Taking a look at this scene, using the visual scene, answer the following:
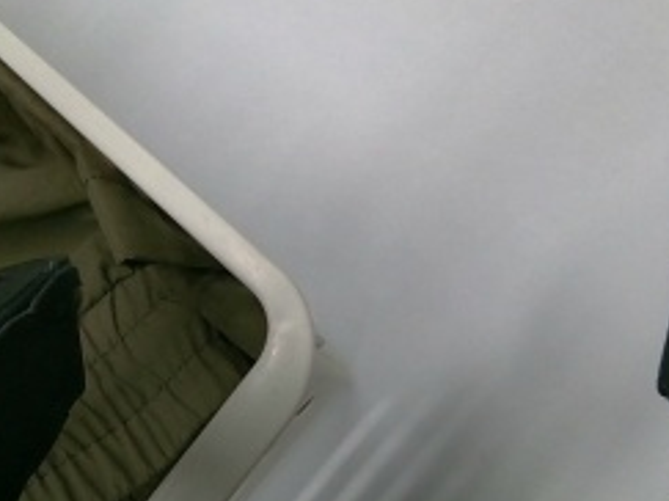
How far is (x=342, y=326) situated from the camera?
0.591ft

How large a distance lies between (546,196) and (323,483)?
0.345 ft

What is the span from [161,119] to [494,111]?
11.6cm

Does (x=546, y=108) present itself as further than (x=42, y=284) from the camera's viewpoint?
Yes

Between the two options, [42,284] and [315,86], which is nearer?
[42,284]

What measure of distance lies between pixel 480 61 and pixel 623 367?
0.102 m

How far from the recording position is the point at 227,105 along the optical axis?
0.212 metres

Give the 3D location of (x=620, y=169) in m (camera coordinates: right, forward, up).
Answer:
(0.082, 0.173, 0.023)

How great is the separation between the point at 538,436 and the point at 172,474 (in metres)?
0.107

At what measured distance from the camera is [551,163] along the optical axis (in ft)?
0.586

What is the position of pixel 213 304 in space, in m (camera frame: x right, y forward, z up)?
(-0.029, 0.142, -0.013)

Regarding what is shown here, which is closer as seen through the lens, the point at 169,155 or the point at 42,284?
the point at 42,284

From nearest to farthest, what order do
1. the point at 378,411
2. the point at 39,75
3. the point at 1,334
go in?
1. the point at 1,334
2. the point at 39,75
3. the point at 378,411

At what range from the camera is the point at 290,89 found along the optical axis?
20.7cm

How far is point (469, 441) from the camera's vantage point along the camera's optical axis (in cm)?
16.3

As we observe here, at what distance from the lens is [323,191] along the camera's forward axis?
0.194 m

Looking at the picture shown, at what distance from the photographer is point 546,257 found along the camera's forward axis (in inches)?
6.75

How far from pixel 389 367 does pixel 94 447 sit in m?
0.082

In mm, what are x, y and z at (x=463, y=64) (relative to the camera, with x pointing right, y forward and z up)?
(41, 194, 60)

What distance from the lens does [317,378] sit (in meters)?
0.178

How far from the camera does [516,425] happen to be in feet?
0.529

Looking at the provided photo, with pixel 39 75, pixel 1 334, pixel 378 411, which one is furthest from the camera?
pixel 378 411

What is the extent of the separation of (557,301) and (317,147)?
8.9cm
